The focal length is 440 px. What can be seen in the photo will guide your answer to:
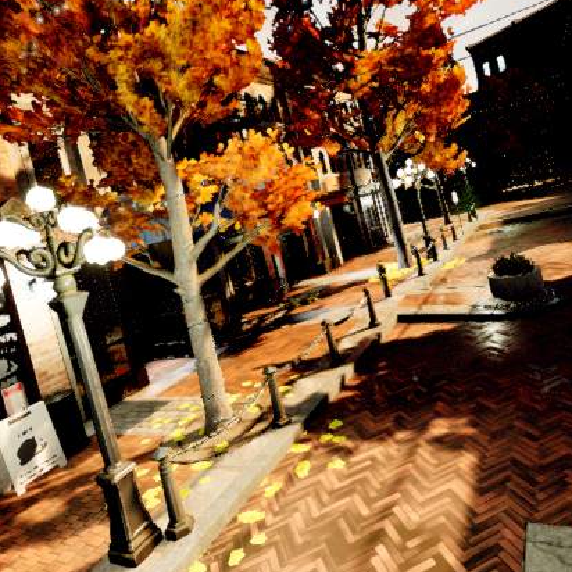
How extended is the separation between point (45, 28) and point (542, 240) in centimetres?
1504

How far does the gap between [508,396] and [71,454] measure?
6.73m

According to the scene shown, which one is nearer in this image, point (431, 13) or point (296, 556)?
point (296, 556)

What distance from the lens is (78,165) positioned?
9463mm

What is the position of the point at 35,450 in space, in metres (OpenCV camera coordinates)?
(-3.63, 2.32, 7.11)

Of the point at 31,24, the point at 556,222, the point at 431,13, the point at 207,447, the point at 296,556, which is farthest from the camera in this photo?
the point at 556,222

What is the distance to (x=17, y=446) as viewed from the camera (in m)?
6.95

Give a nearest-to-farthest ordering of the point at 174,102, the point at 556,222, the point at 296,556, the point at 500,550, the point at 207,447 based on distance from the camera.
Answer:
the point at 500,550
the point at 296,556
the point at 174,102
the point at 207,447
the point at 556,222

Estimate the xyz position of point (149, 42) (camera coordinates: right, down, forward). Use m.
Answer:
(-1.70, -3.05, 5.25)

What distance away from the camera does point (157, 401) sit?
29.7 ft

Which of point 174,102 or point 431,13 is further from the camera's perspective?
point 431,13

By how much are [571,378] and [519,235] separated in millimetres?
12335

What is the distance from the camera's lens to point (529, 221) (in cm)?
1909

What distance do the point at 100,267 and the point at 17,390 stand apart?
8.93 feet

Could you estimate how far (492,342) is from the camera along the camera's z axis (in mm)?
7686

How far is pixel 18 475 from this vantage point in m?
6.88

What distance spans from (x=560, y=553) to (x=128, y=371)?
27.5ft

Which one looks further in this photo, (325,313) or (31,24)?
(325,313)

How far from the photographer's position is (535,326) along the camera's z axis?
7.79 m

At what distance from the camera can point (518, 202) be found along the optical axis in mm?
28376

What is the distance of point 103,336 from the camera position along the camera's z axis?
31.3 feet

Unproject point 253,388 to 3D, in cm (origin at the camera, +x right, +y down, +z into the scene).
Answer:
(-56, 177, 840)

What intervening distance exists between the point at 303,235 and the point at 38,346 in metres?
12.7
